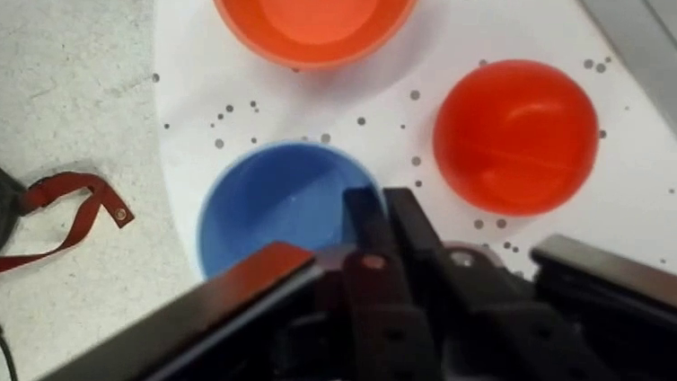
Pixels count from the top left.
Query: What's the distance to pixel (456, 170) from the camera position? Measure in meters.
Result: ~0.194 m
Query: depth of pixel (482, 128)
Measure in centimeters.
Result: ~19.4 cm
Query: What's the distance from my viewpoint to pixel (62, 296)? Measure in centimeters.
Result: ~82.2 cm
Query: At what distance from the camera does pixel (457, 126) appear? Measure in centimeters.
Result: ~19.5 cm
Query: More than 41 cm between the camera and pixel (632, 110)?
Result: no
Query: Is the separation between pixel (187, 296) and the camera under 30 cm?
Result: yes
